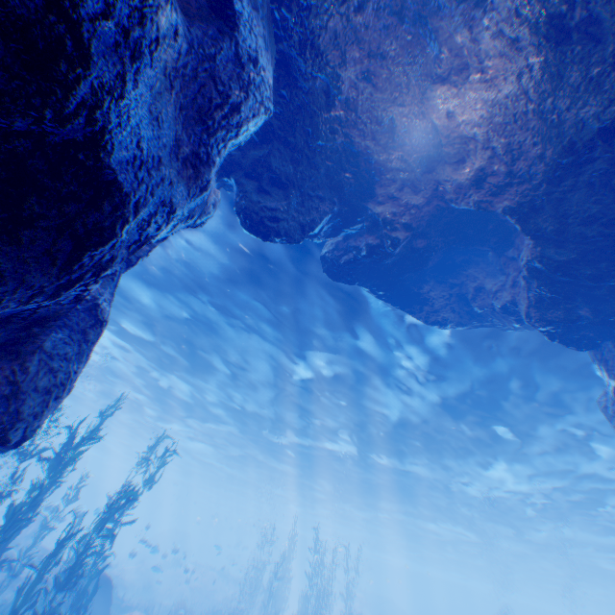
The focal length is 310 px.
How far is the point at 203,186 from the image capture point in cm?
407

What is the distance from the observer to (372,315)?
12.0m

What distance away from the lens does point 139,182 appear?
106 inches

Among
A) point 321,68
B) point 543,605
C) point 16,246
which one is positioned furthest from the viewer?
point 543,605

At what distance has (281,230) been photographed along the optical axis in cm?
670

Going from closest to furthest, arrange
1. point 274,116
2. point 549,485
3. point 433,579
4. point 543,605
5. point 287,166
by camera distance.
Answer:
point 274,116, point 287,166, point 549,485, point 543,605, point 433,579

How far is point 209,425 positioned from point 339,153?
27.3 m

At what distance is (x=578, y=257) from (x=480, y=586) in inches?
3141

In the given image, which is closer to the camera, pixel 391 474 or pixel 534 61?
pixel 534 61

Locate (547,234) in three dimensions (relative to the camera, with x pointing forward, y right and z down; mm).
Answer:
(5387, 4200, -1271)

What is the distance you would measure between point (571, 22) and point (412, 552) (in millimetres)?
63847

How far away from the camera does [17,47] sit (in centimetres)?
155

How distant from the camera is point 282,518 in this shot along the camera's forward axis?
5919 cm

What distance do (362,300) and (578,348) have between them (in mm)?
6194

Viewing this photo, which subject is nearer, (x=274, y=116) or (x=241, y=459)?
(x=274, y=116)

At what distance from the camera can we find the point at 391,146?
18.7 feet

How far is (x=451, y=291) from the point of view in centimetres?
911

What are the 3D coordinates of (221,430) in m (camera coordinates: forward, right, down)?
(27.84, -7.79, 11.09)

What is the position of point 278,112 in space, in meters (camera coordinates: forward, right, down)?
(5.63, -0.54, -3.56)

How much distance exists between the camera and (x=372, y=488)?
29.1m

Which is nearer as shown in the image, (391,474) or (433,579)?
(391,474)

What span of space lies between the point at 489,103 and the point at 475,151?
0.79 meters

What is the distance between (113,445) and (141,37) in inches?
2340
